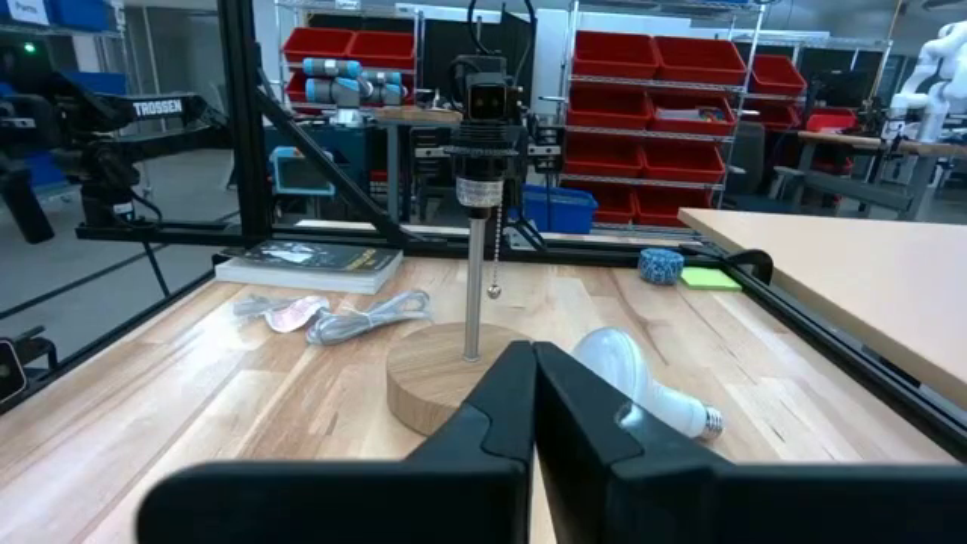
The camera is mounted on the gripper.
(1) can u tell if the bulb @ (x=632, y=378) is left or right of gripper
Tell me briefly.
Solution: Right, no doubt.
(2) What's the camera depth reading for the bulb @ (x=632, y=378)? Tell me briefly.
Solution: The depth is 13.2 inches.
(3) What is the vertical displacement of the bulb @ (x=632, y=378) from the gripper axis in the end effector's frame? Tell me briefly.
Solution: 5.1 inches down relative to the gripper axis.
